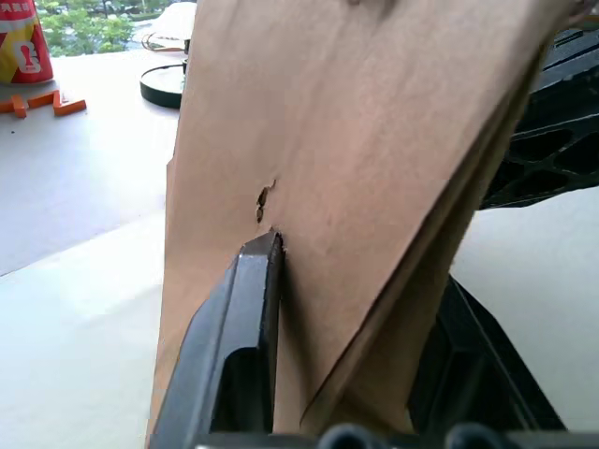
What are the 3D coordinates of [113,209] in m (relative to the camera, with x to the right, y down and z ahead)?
(-0.125, -0.011, 0.239)

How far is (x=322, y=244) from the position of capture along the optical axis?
7.3cm

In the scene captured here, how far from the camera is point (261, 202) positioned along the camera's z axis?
0.360 ft

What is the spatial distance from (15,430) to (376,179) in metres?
0.150

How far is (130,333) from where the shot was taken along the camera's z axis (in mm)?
159

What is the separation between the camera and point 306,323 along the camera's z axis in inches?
3.01

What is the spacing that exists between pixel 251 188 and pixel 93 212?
0.169 metres

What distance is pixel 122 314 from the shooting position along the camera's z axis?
168 millimetres

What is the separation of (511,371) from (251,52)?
111 mm

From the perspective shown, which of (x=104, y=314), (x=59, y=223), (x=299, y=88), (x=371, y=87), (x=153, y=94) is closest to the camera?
(x=371, y=87)

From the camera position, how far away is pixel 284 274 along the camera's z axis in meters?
0.087

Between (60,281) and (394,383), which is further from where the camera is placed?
(60,281)

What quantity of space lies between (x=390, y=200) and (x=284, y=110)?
0.052 m

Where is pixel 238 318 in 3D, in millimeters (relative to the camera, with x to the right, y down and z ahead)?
(-11, 16, 62)

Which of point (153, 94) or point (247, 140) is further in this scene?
point (153, 94)

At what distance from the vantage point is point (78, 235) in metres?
0.216

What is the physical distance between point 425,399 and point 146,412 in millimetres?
109

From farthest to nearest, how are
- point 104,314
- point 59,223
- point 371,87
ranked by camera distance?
point 59,223
point 104,314
point 371,87

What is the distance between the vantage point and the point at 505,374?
60mm

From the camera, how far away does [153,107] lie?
1.278 feet

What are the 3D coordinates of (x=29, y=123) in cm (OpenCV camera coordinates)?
(-25.6, -9.5, 33.6)

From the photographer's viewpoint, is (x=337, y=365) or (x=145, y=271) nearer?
(x=337, y=365)
